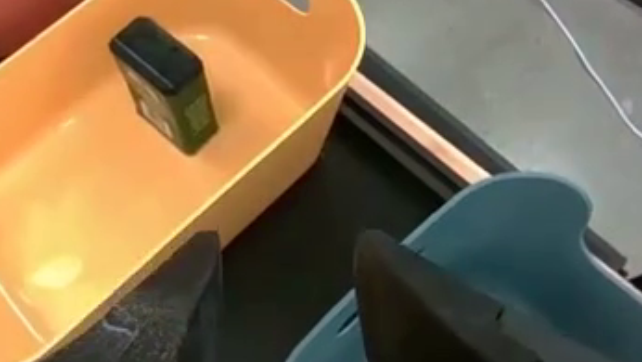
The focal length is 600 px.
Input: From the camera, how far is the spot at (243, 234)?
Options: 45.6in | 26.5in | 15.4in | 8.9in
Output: 15.4in
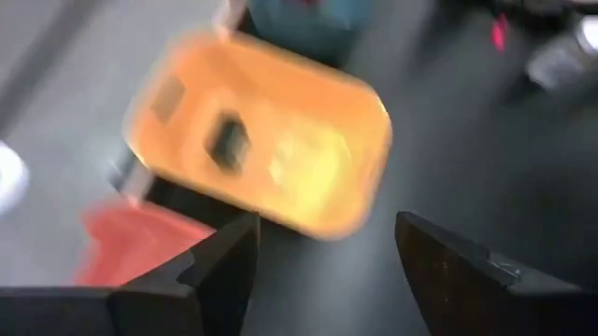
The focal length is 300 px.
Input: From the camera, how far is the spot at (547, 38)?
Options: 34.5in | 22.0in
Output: 22.0in
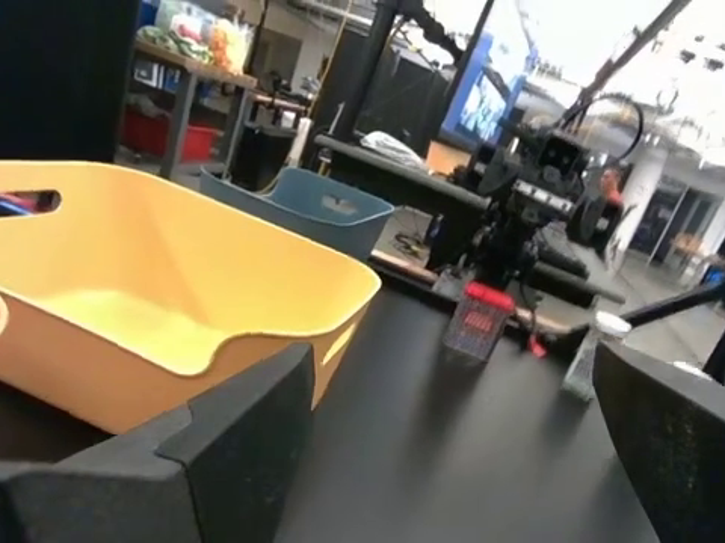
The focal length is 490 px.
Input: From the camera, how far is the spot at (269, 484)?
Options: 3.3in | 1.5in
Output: 3.3in
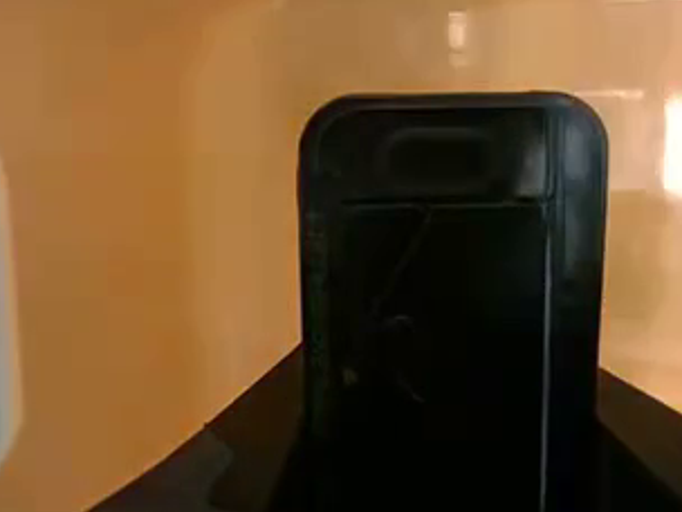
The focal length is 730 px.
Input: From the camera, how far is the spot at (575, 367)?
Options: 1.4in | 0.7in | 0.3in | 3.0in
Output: 3.0in
